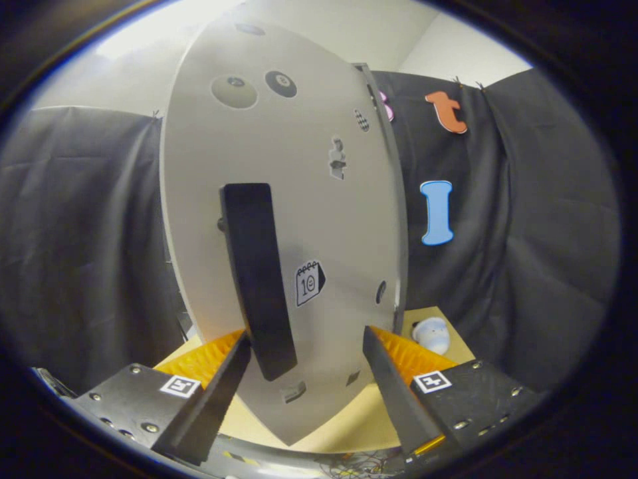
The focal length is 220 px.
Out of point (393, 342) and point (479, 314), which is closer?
point (393, 342)

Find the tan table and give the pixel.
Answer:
(454, 351)

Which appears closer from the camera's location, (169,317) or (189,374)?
(189,374)

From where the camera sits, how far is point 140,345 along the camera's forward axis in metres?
0.68

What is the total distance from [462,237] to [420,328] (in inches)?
18.28

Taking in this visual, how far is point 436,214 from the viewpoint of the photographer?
784 millimetres

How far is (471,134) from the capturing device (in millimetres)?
677

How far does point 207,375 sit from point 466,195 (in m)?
1.00

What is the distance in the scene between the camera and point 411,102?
2.227 feet

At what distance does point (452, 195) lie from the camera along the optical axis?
0.76 meters

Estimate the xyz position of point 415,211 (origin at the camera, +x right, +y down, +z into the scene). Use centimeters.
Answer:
(37.7, -12.9, 79.2)

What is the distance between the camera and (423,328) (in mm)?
663

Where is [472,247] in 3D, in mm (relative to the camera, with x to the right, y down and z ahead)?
(684, 33, 792)

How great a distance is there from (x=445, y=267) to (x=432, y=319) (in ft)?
0.91

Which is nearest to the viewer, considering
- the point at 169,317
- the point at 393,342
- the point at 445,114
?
the point at 393,342

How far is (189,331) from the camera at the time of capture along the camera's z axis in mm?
895

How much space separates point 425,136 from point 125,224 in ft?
4.40

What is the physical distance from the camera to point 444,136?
0.70m
